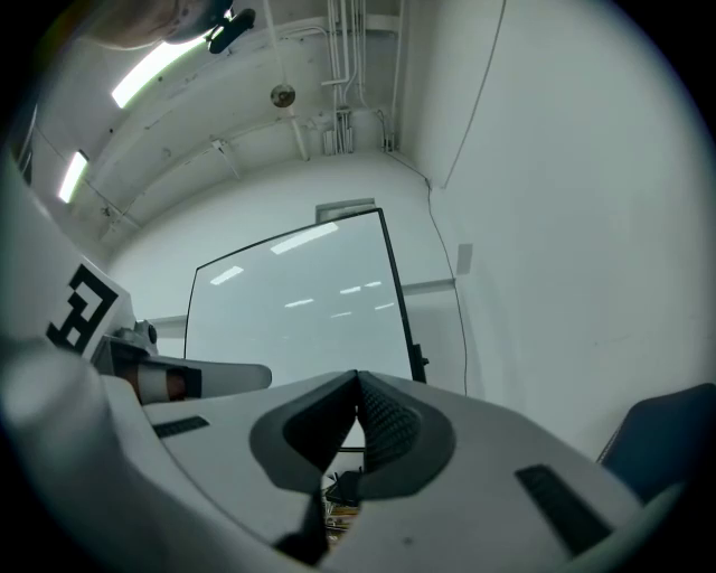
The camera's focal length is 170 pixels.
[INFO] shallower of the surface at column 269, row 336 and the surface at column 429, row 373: the surface at column 269, row 336
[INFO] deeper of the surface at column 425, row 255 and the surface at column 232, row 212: the surface at column 232, row 212
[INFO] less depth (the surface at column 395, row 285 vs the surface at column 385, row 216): the surface at column 395, row 285
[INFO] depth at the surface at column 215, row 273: 791mm
